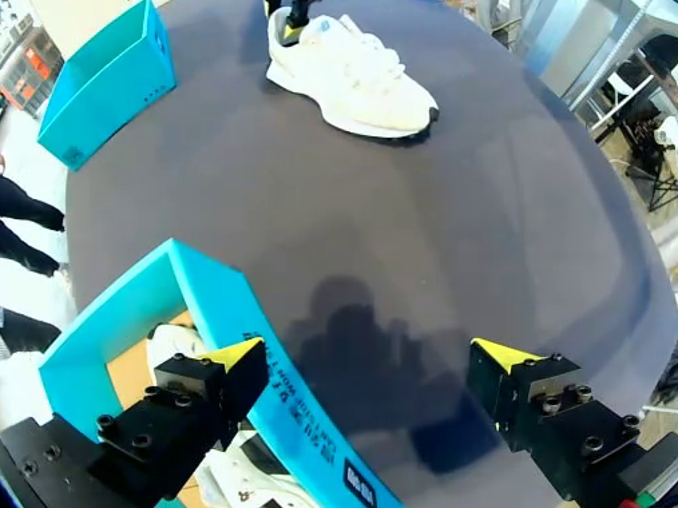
1. Could you figure out which of the surface at <269, 395> and the surface at <294, 86> is farther away?
surface at <294, 86>
2. nearer the camera? the surface at <198, 321> or the surface at <487, 175>
surface at <198, 321>
3. distance from camera to the surface at <214, 230>? (in centimeters)
34.0
4. If I'm looking through this camera, how far away is the surface at <488, 179>? (in centimeters)
33.7
5. How long would a straight line from the surface at <488, 179> to the surface at <198, 321> be? (in centimeters)
37.1
6. Any idea how far the surface at <294, 86> is from the surface at <269, 395>? (in centimeters)
38.7
7. Tell me the distance from the camera to the surface at <435, 36>. (in centimeters)
41.2
8. Any idea how far the surface at <214, 230> is from the surface at <435, 36>? (in centimeters)
53.0
